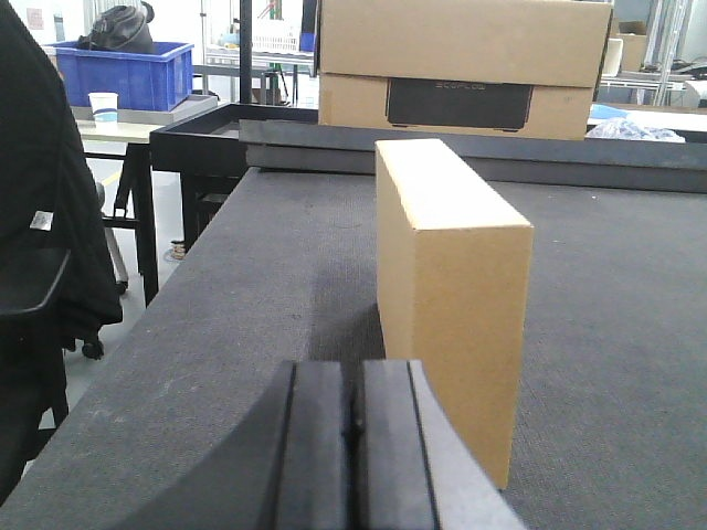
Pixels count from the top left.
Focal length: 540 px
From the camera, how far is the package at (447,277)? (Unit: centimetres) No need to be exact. 24 cm
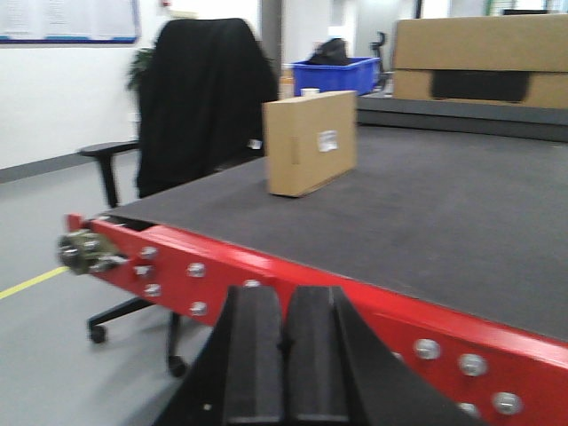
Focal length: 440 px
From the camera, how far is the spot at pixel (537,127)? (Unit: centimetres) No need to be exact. 114 cm
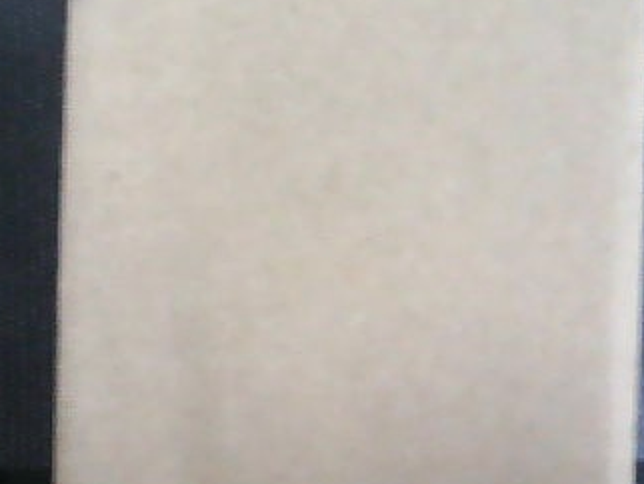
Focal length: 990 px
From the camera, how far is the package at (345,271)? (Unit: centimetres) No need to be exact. 7 cm
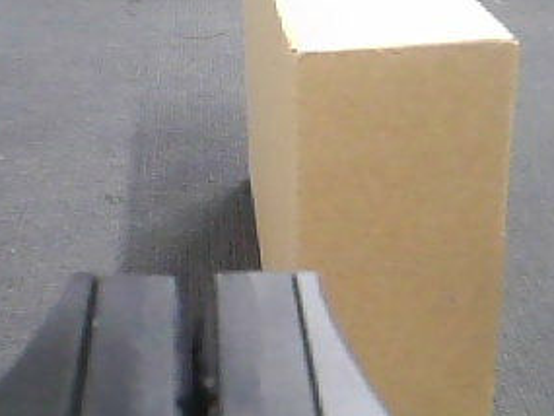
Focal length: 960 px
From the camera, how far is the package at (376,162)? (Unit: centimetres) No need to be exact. 24 cm
